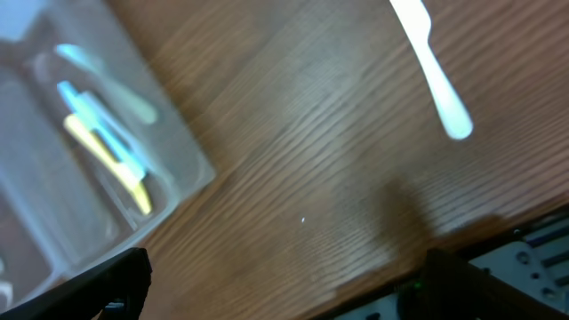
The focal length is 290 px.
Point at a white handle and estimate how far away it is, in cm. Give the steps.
Location: (453, 112)
Edges: (422, 45), (464, 138)
Size in pixels = sqrt((464 - 422)**2 + (138 - 45)**2) = 102 px
Actual size ~ 9.6 cm
Depth = focal length * actual size / size in pixels = 290 * 9.6 / 102 = 27.3 cm
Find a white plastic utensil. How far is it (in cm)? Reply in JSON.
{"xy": [412, 12], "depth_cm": 26.3}
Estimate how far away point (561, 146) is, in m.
0.249
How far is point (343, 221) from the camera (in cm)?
31.6
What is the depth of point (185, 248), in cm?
38.4
